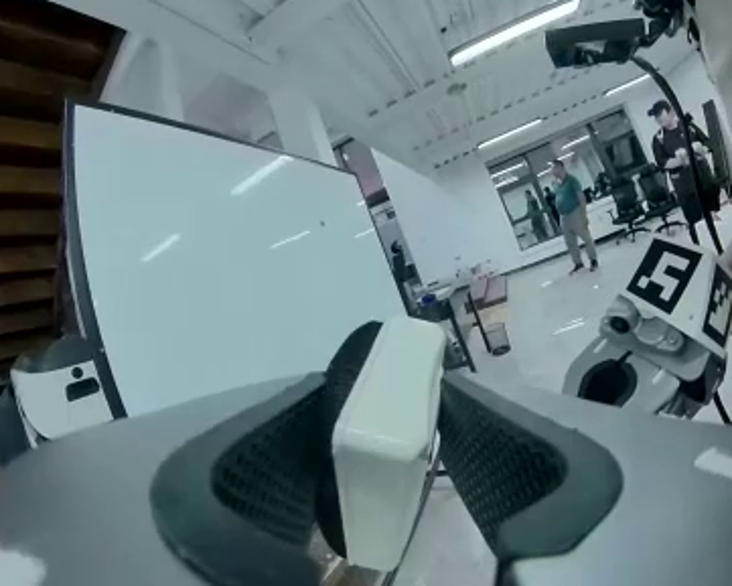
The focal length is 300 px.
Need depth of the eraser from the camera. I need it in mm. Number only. 81
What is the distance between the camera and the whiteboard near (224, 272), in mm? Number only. 675
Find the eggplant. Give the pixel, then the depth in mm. not in view
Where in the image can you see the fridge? no fridge visible
